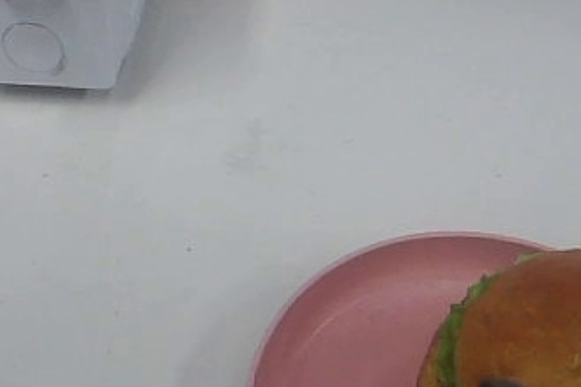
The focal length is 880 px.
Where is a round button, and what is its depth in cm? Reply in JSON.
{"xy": [32, 46], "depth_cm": 51.5}
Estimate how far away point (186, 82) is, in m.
0.557
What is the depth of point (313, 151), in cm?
51.1
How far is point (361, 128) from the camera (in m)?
0.523
